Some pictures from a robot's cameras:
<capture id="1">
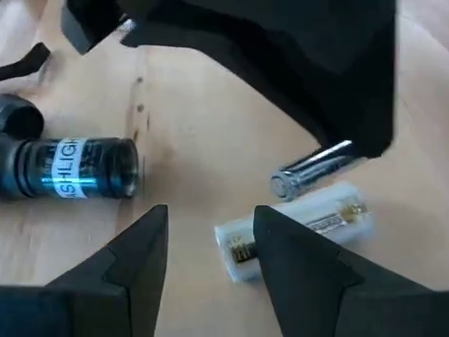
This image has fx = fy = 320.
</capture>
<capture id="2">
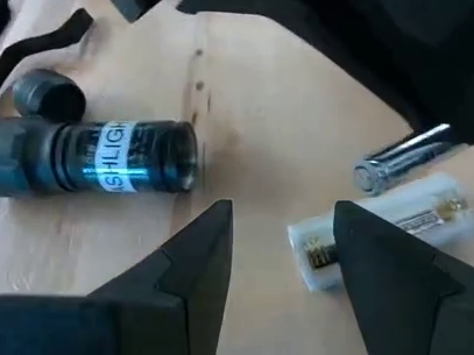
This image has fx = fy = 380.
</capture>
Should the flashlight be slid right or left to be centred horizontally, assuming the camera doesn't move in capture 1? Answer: right
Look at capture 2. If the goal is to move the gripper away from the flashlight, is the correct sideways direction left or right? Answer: right
